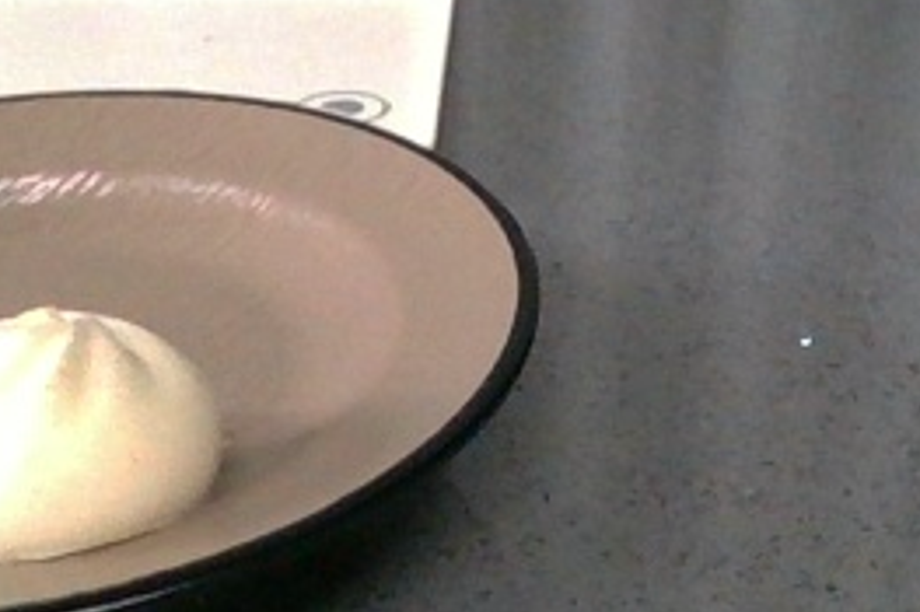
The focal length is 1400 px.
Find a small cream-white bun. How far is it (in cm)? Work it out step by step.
Location: (61, 435)
Edge pixels: (52, 309), (52, 554)
Apparent size = 554 − 309 = 245 px
Physical size ≈ 4.3 cm
Distance = focal length × physical size ÷ apparent size = 1400 × 4.3 ÷ 245 = 24.6 cm
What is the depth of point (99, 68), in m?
0.563
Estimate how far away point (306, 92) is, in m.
0.541
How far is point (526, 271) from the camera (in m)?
0.303
